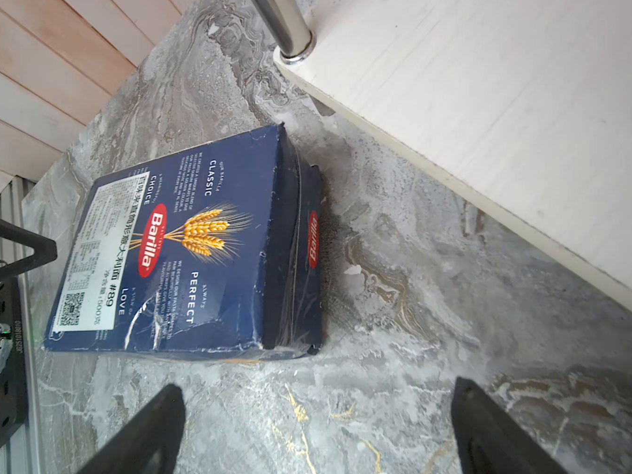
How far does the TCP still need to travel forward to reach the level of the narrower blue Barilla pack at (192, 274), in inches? 4.1 in along the approach axis.
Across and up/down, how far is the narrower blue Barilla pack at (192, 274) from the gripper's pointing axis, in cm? The gripper should go 8.1 cm to the left and 3.0 cm down.
